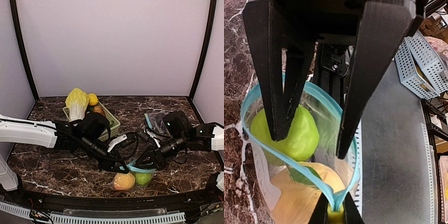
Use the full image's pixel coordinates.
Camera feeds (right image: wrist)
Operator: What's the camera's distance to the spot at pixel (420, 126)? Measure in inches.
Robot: 21.4 in
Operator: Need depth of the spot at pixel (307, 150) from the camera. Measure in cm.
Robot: 14.7 cm
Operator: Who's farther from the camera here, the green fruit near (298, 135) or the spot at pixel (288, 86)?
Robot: the green fruit near (298, 135)
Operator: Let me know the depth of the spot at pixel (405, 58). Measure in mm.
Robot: 571 mm
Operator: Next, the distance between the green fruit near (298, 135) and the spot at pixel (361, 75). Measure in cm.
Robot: 9.8 cm
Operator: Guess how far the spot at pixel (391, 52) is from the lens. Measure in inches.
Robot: 2.2 in
